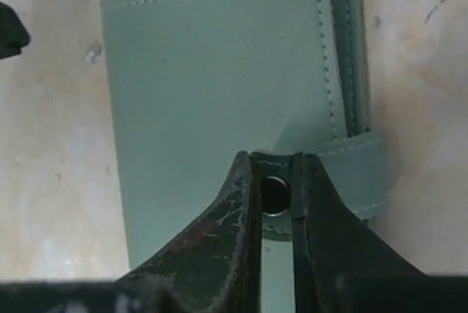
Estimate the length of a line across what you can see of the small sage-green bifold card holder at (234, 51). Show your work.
Actual size: about 7.9 cm
Opposite edges: (114, 131), (368, 90)
Size in pixels = sqrt((368 - 114)^2 + (131 - 90)^2) = 257 px
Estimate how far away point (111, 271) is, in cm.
20.7
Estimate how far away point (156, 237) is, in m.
0.184
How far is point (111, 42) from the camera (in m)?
0.185
